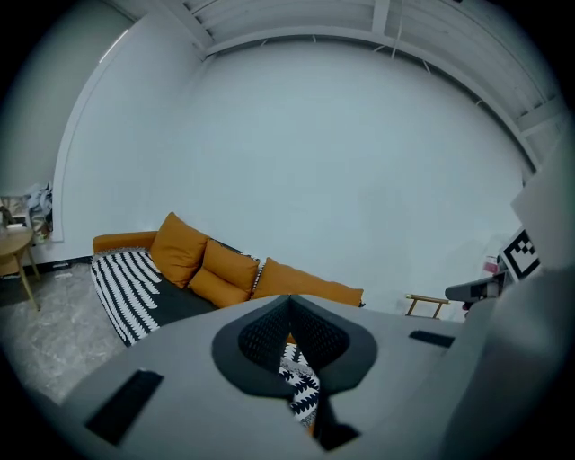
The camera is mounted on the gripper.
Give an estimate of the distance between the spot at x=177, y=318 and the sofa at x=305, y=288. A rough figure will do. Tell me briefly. From the spot at x=177, y=318 to the sofa at x=305, y=288 it is 62 cm.
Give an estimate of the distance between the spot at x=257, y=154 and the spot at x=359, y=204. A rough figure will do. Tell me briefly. From the spot at x=257, y=154 to the spot at x=359, y=204 it is 69 cm.
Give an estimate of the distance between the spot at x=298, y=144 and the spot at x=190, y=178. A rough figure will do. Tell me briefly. From the spot at x=298, y=144 to the spot at x=190, y=178 it is 89 cm.
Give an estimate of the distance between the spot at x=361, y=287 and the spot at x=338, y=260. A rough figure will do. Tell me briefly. From the spot at x=361, y=287 to the spot at x=338, y=260 it is 22 cm.
